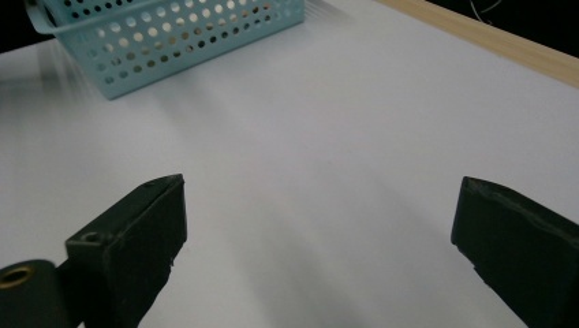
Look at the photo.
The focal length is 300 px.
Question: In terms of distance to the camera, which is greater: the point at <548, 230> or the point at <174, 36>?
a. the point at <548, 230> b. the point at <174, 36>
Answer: b

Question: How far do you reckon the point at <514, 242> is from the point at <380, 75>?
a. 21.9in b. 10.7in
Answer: b

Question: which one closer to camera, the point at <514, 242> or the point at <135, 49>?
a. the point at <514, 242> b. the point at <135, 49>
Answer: a

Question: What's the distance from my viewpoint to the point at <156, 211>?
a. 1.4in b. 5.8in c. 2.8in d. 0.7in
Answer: c

